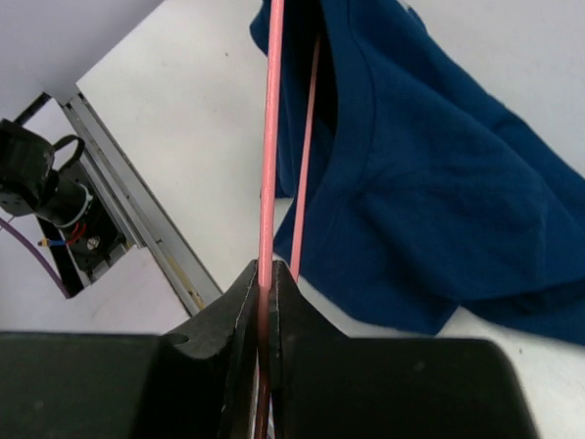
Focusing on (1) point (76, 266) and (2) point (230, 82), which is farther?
(2) point (230, 82)

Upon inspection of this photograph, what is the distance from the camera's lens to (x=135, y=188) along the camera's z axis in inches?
20.67

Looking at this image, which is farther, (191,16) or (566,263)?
(191,16)

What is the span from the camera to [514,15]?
0.414 metres

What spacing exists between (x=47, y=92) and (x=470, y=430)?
2.824ft

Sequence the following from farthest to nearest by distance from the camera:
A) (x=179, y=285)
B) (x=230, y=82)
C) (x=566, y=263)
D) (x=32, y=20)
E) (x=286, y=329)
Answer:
(x=32, y=20)
(x=230, y=82)
(x=179, y=285)
(x=566, y=263)
(x=286, y=329)

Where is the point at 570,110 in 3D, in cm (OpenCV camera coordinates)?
(25.1, -9.8, 34.9)

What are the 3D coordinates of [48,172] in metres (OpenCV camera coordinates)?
(-0.292, -0.056, 0.450)

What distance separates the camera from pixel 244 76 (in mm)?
529

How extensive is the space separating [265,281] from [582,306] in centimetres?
26.3

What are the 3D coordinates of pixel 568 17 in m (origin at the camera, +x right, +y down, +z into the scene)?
(0.276, -0.202, 0.390)

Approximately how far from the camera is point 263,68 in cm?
52.3

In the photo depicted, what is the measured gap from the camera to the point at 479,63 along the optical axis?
0.404 m

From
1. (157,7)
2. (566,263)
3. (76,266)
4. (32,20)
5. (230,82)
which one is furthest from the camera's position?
(157,7)

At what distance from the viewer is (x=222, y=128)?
50.0 cm

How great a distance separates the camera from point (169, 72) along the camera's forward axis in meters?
0.598

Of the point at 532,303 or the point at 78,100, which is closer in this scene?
the point at 532,303

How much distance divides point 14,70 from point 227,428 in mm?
813

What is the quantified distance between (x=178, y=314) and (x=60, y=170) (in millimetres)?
327

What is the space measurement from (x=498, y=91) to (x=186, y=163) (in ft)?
1.195

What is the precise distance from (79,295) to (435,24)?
0.537m

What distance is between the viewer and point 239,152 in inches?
18.62

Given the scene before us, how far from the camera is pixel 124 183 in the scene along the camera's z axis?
1.766ft
